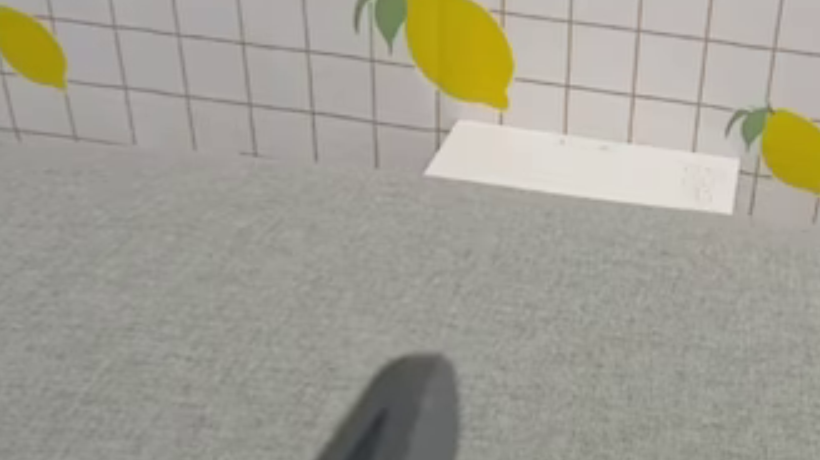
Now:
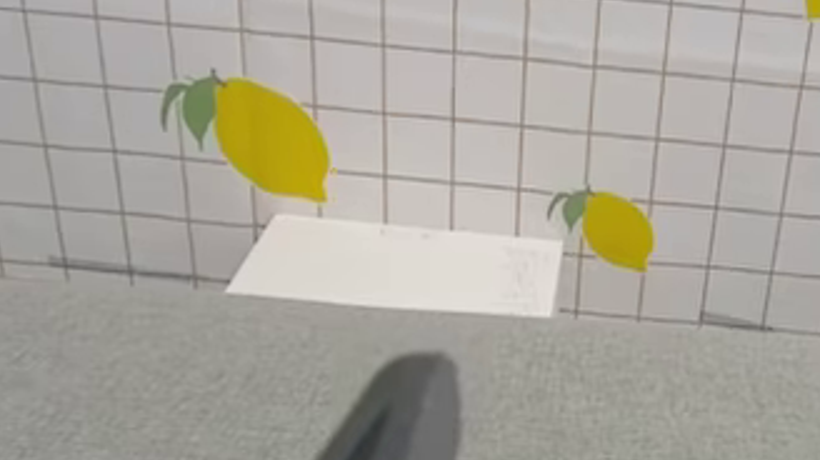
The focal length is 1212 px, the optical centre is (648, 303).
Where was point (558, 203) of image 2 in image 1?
[738, 120]
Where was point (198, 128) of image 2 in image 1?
[389, 31]
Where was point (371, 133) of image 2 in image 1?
[556, 42]
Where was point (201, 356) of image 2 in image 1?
[444, 233]
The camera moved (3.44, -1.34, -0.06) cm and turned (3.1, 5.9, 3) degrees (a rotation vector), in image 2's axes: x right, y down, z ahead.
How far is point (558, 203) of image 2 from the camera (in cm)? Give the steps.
Match in image 1: (738, 120)
Lens distortion: small
Without the rotation = (738, 120) rotated by (-3.1, -5.9, -3) degrees = (605, 186)
Parallax in x = 605 − 558 = 47 px
Pixels from centre = 605 − 648 = -43 px
Depth = (focal length × move right − pixels from centre × move ahead) ÷ parallax = (1212 × 3.44 − (-43) × (-0.06)) ÷ 47 = (4169.28 − 2.58) ÷ 47 = 4166.7 ÷ 47 = 88.7 cm
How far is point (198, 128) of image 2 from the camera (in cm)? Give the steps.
Match in image 1: (389, 31)
Lens distortion: small
Without the rotation = (389, 31) rotated by (-3.1, -5.9, -3) degrees = (246, 110)
Parallax in x = 246 − 198 = 48 px
Pixels from centre = 246 − 648 = -402 px
Depth = (focal length × move right − pixels from centre × move ahead) ÷ parallax = (1212 × 3.44 − (-402) × (-0.06)) ÷ 48 = (4169.28 − 24.12) ÷ 48 = 4145.16 ÷ 48 = 86.4 cm
